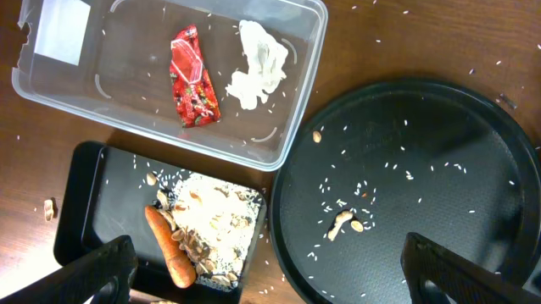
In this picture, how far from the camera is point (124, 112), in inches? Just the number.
15.4
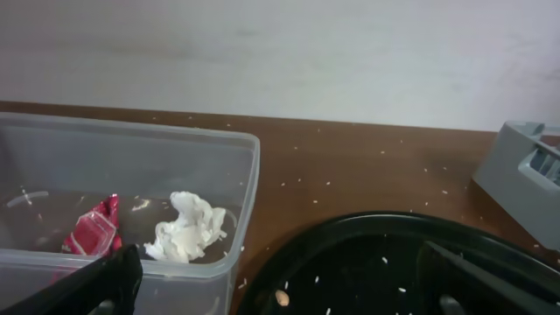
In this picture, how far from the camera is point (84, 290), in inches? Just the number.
2.7
